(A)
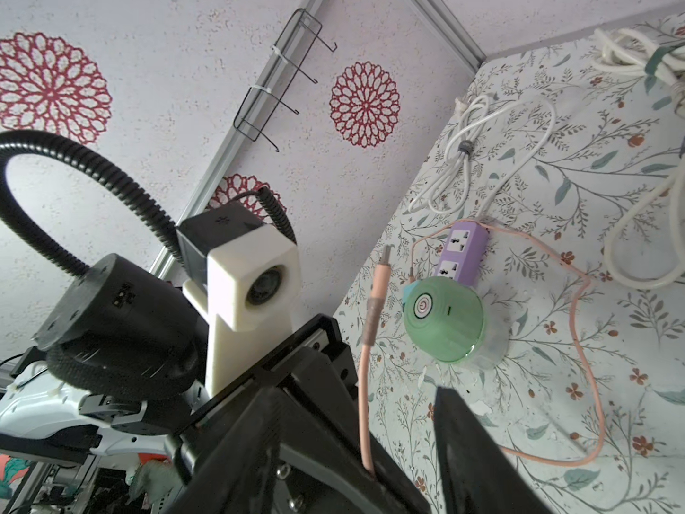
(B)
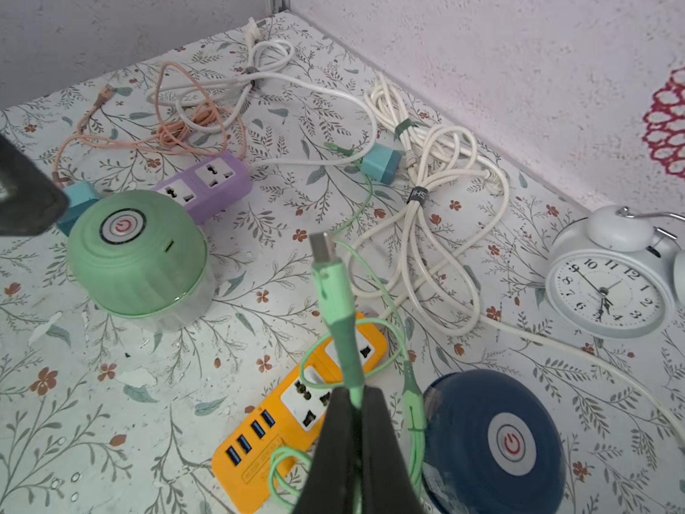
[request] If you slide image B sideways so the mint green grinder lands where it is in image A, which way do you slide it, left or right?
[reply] right
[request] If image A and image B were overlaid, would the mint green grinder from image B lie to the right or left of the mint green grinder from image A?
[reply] left
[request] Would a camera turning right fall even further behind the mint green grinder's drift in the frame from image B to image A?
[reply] no
